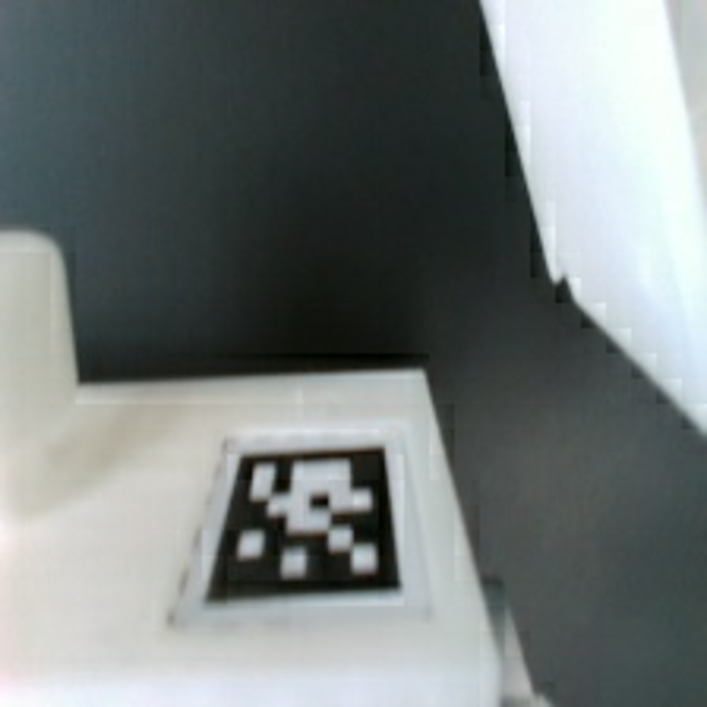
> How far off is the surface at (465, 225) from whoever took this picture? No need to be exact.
approximately 10 centimeters
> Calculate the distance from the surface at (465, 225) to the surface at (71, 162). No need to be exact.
approximately 7 centimeters
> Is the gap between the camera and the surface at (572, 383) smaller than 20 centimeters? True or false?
true
